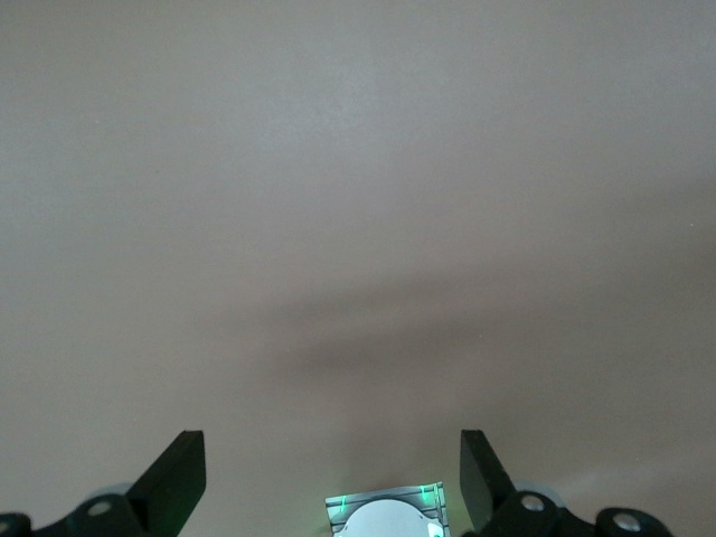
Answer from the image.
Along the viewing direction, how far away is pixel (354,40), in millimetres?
About 559 mm.
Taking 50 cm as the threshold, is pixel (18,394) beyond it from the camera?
Yes.
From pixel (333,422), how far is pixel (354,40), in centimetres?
About 55.1 cm.
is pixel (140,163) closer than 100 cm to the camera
Yes.
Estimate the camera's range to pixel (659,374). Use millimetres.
About 668 mm.
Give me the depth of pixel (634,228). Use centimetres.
About 61.8 cm.
